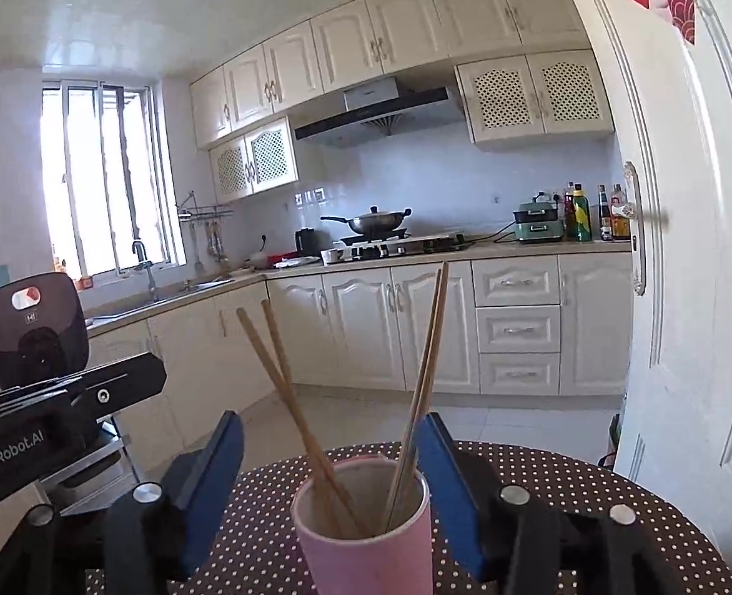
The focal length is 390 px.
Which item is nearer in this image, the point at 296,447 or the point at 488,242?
the point at 296,447

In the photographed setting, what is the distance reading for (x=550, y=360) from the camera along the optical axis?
5.322ft

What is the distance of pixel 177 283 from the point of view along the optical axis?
7.421 ft

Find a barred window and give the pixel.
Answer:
(101, 184)

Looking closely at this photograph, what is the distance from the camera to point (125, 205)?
202.1cm

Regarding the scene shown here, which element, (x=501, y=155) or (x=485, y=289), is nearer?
(x=485, y=289)

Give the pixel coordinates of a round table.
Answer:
[687, 569]

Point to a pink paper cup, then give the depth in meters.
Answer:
(370, 565), 0.162 meters

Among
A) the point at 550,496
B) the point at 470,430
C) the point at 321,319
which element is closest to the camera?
the point at 550,496

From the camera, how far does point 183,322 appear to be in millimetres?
1680

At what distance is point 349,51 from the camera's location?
5.955ft

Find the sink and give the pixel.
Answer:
(201, 287)

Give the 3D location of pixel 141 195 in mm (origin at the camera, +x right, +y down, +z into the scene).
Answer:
(-1434, -691, 2146)

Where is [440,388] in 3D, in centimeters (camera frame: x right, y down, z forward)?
(38.2, 45.7, 191.2)

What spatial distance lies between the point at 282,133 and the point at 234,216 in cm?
79.7

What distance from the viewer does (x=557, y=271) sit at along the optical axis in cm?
152.9

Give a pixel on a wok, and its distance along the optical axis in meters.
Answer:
[373,221], 2.109 meters

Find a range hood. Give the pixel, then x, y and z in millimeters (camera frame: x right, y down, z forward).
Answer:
(376,109), at (68, -955, 1801)

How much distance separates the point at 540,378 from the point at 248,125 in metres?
2.21

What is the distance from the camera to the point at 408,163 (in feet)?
7.24

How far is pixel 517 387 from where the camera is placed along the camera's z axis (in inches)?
67.91

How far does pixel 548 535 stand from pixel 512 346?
1.76 metres

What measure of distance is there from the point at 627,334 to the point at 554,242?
54.4 cm
